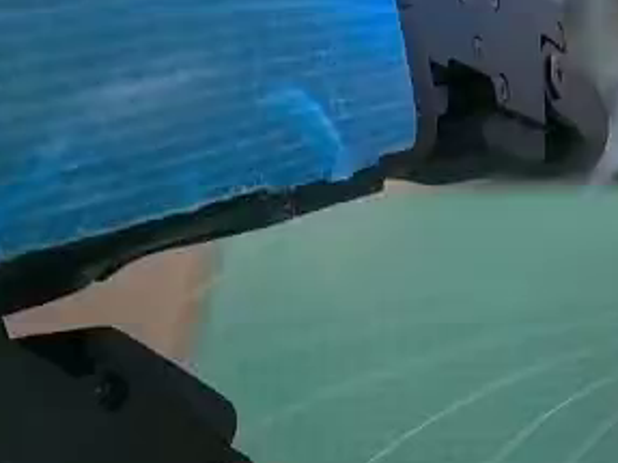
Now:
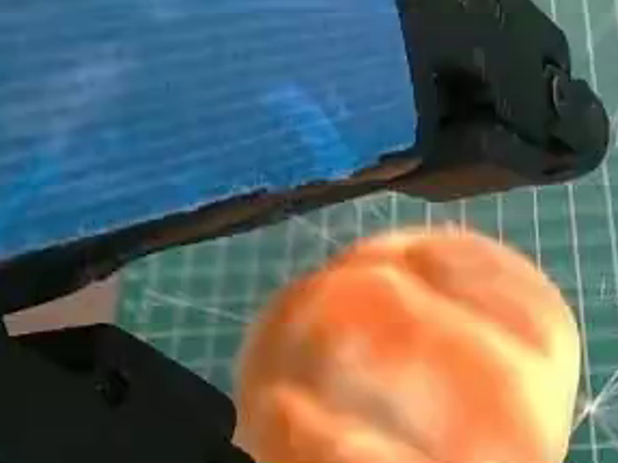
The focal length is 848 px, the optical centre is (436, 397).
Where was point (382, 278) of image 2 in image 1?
out of view
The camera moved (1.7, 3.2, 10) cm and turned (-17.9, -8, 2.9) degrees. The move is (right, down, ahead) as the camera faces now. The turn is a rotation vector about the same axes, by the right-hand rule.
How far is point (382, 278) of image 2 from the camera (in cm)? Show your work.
Match in image 1: out of view, so can't triangulate
Depth by eye ≈ 15.9 cm
